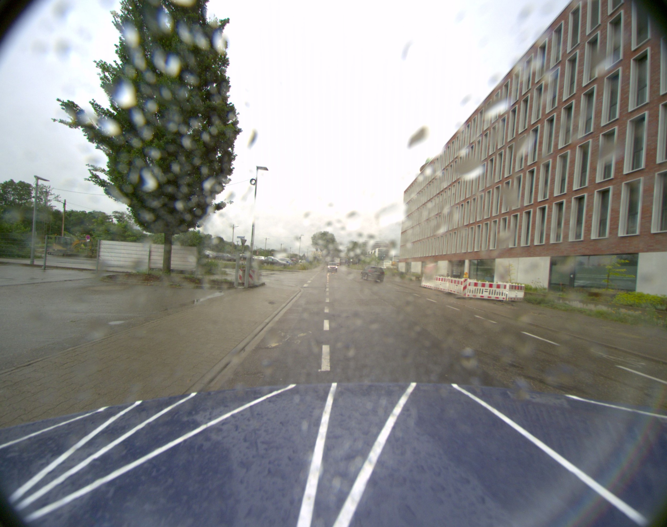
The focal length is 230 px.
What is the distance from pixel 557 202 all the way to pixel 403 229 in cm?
4198

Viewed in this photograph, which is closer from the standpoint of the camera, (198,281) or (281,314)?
(281,314)

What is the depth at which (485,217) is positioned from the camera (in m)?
24.9

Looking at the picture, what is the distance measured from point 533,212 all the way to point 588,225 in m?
4.54

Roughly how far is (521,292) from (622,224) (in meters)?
5.92

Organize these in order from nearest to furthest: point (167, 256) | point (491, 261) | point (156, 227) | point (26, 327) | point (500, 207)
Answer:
point (26, 327) → point (156, 227) → point (167, 256) → point (500, 207) → point (491, 261)

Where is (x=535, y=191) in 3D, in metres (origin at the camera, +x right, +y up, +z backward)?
(15.94, 5.94, -18.57)

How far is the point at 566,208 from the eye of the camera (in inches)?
626

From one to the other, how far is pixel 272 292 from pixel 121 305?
18.8 ft

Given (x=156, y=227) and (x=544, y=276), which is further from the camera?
(x=544, y=276)

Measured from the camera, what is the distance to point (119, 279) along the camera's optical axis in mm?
10211

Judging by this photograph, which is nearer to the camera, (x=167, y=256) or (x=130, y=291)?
(x=130, y=291)

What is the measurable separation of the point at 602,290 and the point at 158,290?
68.7ft

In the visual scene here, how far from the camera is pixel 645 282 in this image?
11.5 m

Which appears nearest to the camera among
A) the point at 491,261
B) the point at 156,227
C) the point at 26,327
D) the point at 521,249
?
the point at 26,327

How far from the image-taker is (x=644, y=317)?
30.0 ft

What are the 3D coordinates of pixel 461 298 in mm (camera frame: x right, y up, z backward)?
(7231, -1844, -13414)

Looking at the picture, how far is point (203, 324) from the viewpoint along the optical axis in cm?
544

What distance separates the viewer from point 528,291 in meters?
15.5

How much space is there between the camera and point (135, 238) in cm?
3135

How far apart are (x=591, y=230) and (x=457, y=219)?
703 inches

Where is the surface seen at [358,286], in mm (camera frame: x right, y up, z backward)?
(1588, -1341, -15420)

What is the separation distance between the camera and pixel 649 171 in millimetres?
11644
